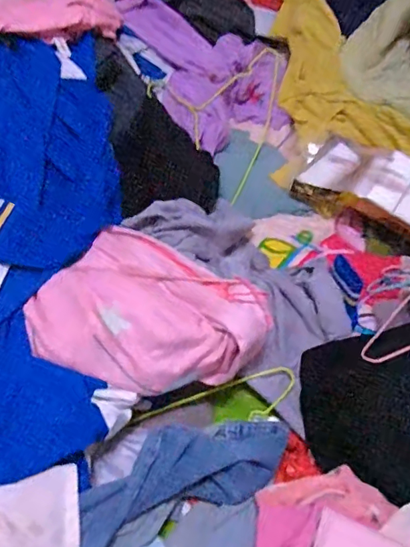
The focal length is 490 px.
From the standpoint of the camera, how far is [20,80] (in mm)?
740

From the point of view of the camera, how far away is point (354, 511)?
0.540 m

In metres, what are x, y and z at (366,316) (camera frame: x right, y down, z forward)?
(0.262, 0.069, 0.792)

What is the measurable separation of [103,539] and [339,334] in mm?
428

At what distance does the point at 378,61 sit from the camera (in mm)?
975

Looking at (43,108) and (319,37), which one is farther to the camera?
(319,37)

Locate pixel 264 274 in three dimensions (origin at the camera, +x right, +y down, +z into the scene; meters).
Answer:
(0.096, 0.001, 0.783)

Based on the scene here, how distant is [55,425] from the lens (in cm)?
58.9

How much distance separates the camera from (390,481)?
60.4cm

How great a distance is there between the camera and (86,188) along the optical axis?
732 millimetres

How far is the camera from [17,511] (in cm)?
53.9

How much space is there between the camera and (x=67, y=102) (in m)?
0.761

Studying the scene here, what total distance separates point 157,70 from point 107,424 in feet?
2.137

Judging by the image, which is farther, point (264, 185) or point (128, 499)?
point (264, 185)

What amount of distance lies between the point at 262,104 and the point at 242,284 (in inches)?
19.99

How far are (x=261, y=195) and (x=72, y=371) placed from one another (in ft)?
1.561

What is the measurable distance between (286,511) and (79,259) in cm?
41.0

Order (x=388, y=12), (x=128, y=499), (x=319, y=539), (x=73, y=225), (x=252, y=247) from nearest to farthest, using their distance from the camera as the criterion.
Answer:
1. (x=319, y=539)
2. (x=128, y=499)
3. (x=73, y=225)
4. (x=252, y=247)
5. (x=388, y=12)

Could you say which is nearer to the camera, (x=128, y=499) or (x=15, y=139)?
(x=128, y=499)

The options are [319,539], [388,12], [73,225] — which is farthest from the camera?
[388,12]

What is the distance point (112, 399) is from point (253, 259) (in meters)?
0.340

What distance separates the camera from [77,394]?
60.1 cm

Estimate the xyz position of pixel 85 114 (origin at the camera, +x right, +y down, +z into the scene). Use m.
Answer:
(-0.192, -0.254, 0.767)
